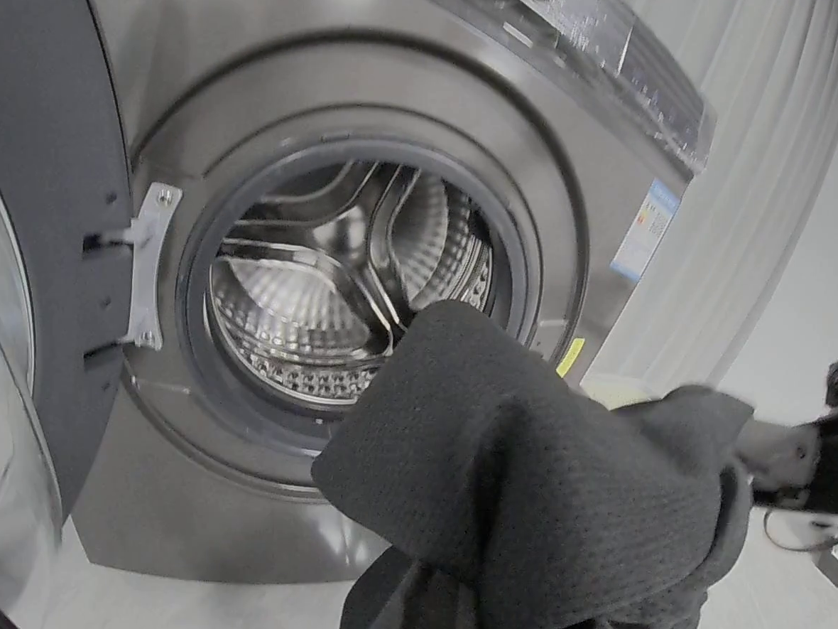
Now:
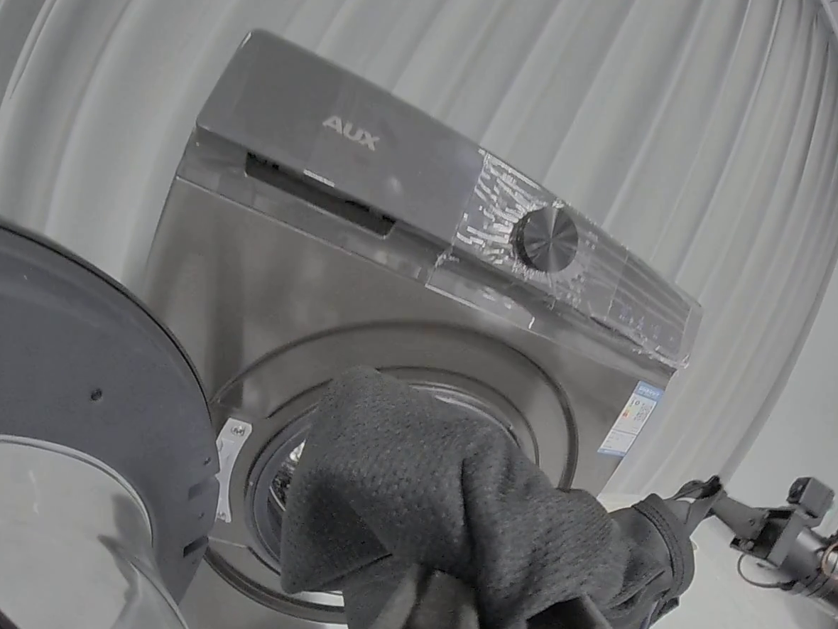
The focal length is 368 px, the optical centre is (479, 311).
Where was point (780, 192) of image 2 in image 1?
[773, 82]
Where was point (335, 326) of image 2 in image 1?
[292, 36]
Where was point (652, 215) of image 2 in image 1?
hidden
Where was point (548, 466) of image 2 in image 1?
[556, 275]
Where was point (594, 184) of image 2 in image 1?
hidden
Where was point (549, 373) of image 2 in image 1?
[552, 136]
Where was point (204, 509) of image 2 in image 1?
[111, 292]
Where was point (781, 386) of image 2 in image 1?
[769, 288]
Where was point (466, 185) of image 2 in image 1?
out of view
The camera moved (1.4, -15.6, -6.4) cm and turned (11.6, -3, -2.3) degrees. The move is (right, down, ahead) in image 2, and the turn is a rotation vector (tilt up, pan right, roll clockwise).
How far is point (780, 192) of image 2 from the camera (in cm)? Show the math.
Match in image 1: (773, 82)
Lens distortion: too large to triangulate
Depth by eye ≈ 132.5 cm
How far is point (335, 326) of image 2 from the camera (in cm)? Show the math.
Match in image 1: (292, 36)
Lens distortion: too large to triangulate
Depth by eye ≈ 29.5 cm
